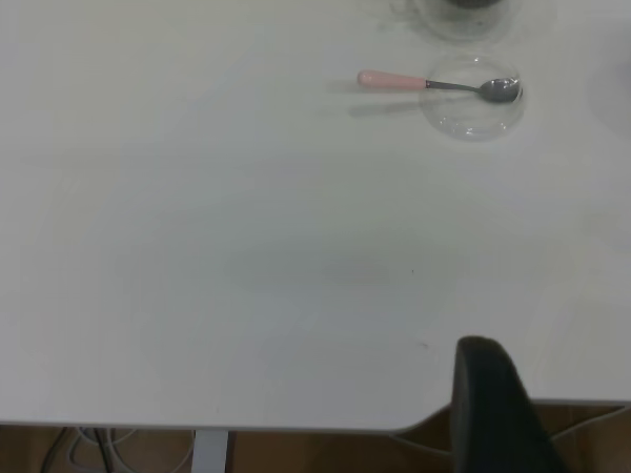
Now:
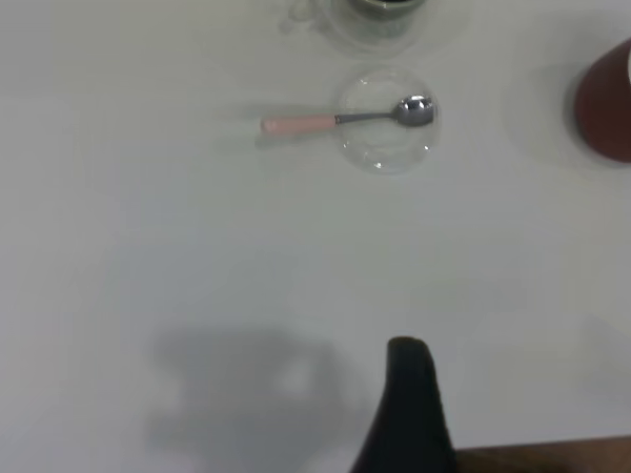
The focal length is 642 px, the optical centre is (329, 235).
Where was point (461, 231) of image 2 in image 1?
[548, 194]
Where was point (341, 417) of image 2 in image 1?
[420, 357]
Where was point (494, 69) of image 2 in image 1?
[578, 63]
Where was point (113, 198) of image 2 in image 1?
[219, 145]
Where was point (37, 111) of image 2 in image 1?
[164, 76]
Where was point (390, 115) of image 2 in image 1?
[477, 89]
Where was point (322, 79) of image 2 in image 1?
[415, 63]
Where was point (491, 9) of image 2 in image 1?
[573, 18]
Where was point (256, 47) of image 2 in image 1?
[357, 38]
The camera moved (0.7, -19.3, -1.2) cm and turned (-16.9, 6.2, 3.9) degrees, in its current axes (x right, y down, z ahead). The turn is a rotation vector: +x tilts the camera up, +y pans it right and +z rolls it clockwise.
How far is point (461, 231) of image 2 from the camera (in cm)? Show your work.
In image 1: (548, 194)
Lens distortion: small
With the camera's turn undone = (548, 194) rotated by (16.9, -6.2, -3.9) degrees = (475, -15)
Parallax in y = -15 - 231 = -246 px
Pixels from centre = -15 - 235 = -250 px
Depth = (focal length · move down - pixels from centre · move ahead) / parallax = (642 · (-19.3) - (-250) · (-1.2)) / (-246) = (-12390.6 - 300) / (-246) = -12690.6 / (-246) = 51.6 cm
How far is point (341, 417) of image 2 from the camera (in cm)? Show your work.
In image 1: (420, 357)
Lens distortion: small
With the camera's turn undone = (420, 357) rotated by (16.9, -6.2, -3.9) degrees = (350, 162)
Parallax in y = 162 - 417 = -255 px
Pixels from centre = 162 - 235 = -73 px
Depth = (focal length · move down - pixels from centre · move ahead) / parallax = (642 · (-19.3) - (-73) · (-1.2)) / (-255) = (-12390.6 - 87.6) / (-255) = -12478.2 / (-255) = 48.9 cm
